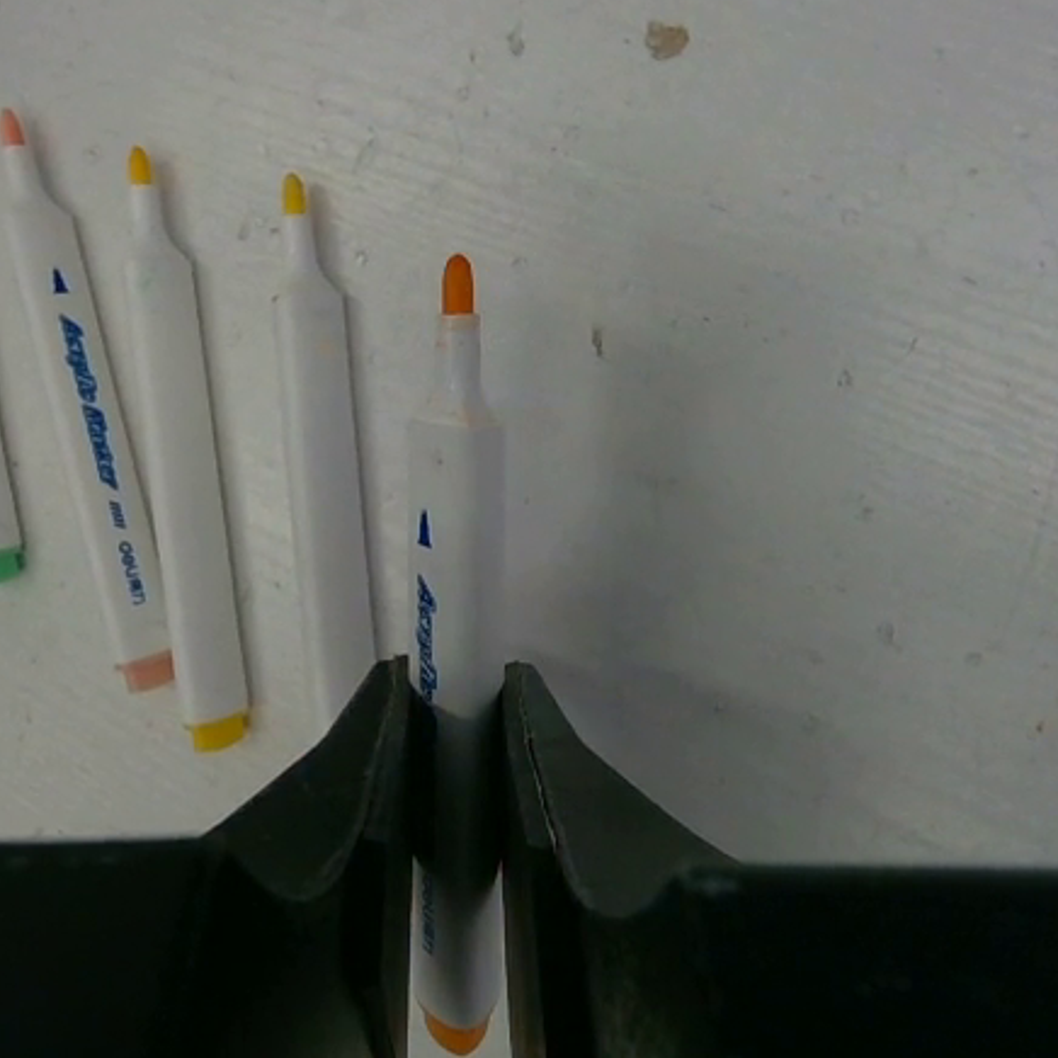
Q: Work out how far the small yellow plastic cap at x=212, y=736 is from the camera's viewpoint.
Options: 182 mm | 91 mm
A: 182 mm
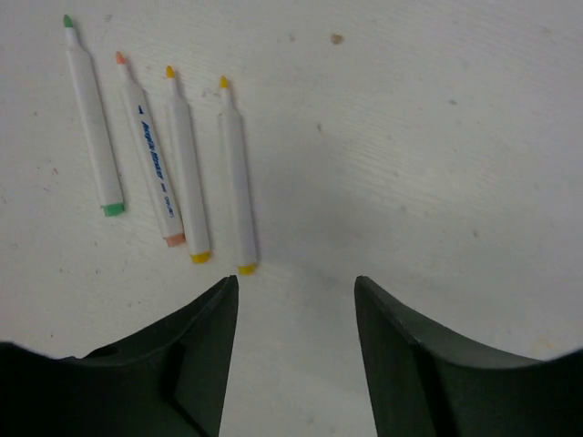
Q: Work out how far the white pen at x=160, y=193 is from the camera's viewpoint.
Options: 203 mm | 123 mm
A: 203 mm
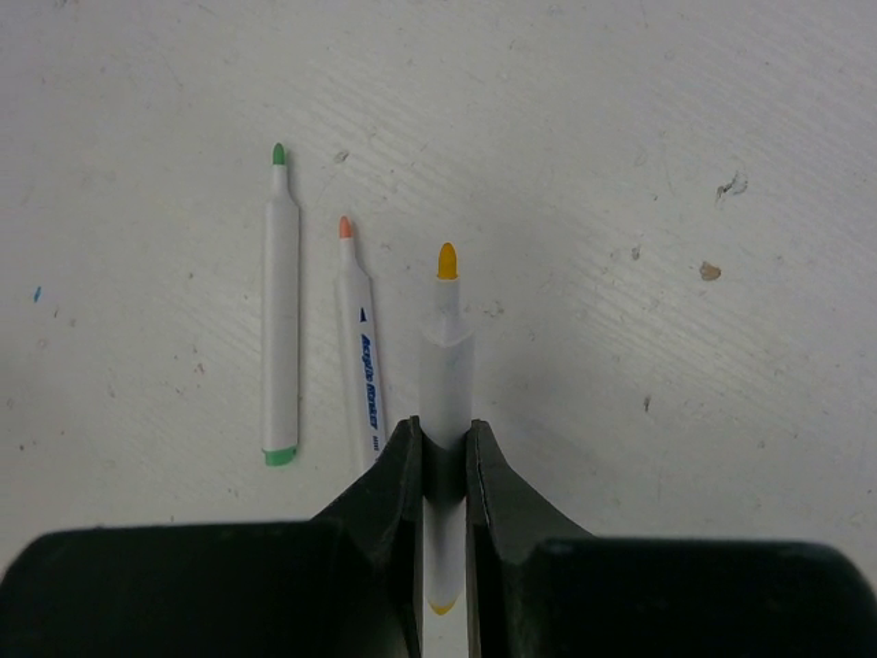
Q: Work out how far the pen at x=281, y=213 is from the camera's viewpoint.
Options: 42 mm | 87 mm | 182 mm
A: 182 mm
